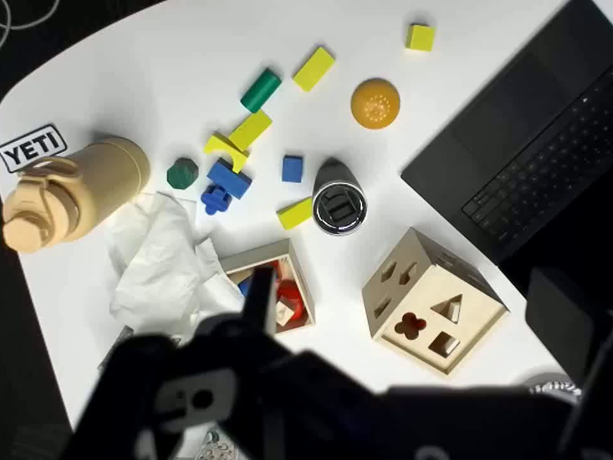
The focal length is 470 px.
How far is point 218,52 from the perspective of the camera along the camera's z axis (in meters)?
0.649

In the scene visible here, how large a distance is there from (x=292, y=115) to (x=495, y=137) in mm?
305

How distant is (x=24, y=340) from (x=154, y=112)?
1403 mm

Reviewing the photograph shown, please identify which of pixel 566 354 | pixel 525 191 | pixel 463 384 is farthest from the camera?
pixel 463 384

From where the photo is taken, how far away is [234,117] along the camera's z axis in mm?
680

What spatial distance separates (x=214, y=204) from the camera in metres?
0.684

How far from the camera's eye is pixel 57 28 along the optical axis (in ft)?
4.319

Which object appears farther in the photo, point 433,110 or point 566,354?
point 433,110

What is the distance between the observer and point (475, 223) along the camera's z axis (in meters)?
0.748

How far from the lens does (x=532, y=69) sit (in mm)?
665

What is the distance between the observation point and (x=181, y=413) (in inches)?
4.44

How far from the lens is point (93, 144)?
2.052 ft

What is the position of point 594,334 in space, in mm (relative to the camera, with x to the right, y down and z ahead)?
(76, 28, 123)

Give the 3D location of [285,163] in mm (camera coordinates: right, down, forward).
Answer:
(-31, -98, 687)

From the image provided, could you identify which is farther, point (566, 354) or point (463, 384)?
point (463, 384)

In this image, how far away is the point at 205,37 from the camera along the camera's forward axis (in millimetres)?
643

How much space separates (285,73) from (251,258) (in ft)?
0.911

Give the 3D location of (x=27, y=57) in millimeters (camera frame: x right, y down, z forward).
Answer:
(-793, -490, 1346)

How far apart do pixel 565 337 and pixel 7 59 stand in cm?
161.1

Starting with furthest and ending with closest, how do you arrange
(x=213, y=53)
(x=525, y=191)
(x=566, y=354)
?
(x=525, y=191), (x=213, y=53), (x=566, y=354)

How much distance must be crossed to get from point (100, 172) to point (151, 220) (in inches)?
6.39

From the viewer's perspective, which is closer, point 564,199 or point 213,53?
point 213,53

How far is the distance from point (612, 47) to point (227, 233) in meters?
0.619
